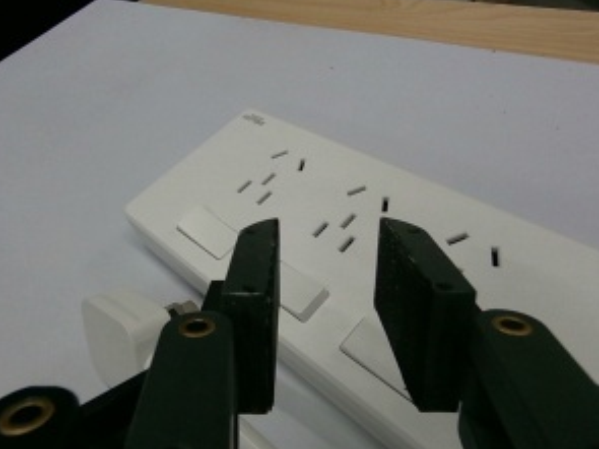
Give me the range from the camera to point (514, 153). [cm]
20.8 centimetres, roughly.
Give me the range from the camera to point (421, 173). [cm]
21.1 centimetres, roughly.
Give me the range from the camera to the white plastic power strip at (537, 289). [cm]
13.7 centimetres, roughly.
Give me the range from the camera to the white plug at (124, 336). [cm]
14.2 centimetres, roughly.
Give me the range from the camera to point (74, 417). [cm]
5.7 centimetres, roughly.
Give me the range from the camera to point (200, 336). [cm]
6.8 centimetres, roughly.
